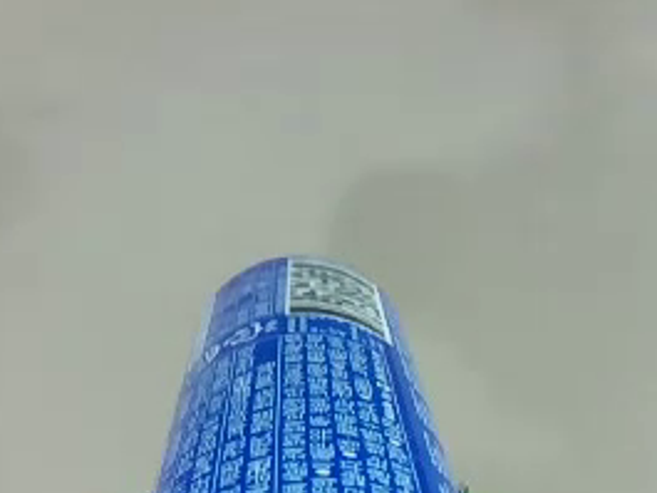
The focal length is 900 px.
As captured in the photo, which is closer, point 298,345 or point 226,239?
point 298,345

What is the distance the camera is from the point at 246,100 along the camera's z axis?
33.8 centimetres

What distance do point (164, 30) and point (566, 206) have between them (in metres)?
0.169

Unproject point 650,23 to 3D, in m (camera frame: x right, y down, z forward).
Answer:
(0.126, -0.087, 0.331)

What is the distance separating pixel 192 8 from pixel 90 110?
2.19 inches

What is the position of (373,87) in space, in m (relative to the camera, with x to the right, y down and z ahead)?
(0.017, -0.060, 0.337)

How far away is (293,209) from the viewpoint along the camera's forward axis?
0.345 metres

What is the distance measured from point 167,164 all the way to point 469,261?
123mm

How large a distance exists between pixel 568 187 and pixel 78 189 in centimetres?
19.2

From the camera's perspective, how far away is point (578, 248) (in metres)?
0.347

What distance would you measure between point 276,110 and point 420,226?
71mm

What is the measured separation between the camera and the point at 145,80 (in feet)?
1.106

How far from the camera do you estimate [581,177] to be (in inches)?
13.46

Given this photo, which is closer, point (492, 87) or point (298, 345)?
point (298, 345)

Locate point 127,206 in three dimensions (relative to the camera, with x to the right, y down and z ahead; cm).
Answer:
(-7.8, -1.6, 34.6)

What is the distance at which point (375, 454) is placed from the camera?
0.372ft

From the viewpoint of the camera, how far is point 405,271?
1.146 feet

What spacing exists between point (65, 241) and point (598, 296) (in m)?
0.213

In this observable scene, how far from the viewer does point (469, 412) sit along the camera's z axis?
35.9 cm

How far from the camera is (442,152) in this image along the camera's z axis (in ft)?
1.119

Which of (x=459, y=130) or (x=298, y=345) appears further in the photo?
(x=459, y=130)
